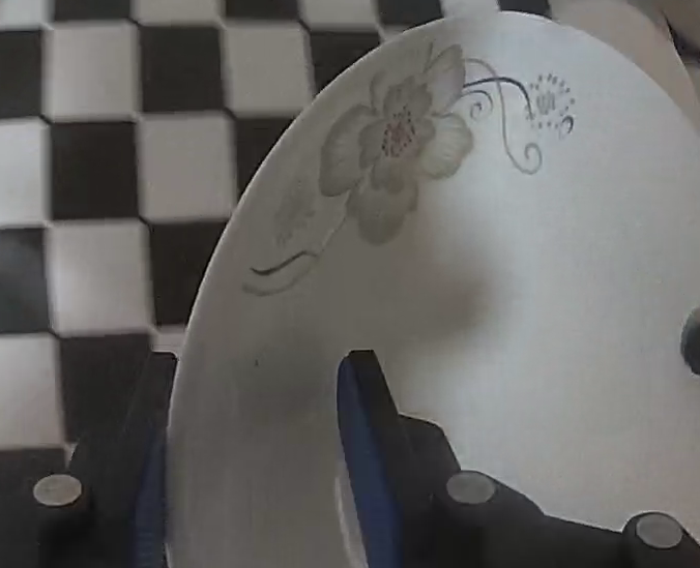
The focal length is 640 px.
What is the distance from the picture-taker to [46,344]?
252 millimetres

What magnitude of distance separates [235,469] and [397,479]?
0.046 m

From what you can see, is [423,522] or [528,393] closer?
[423,522]

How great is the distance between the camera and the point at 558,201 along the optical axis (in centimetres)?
19.1

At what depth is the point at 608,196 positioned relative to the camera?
19.6 cm

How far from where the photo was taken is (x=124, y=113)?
27.2 cm

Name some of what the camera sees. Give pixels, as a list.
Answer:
- floral plate [472, 266]

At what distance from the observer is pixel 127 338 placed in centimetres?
26.6

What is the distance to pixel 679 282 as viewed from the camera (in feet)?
0.685

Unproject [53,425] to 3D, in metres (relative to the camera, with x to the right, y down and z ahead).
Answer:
(-0.126, 0.065, 0.251)

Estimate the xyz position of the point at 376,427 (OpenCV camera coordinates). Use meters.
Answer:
(0.005, 0.024, 0.105)

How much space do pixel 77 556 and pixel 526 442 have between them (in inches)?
6.26

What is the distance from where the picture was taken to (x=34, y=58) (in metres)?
0.255

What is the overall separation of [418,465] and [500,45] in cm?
11.3

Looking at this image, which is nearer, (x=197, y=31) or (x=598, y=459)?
(x=598, y=459)

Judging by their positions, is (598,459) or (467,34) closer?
(467,34)

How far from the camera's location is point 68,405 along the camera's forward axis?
25.4 cm

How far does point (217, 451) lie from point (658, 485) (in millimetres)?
158
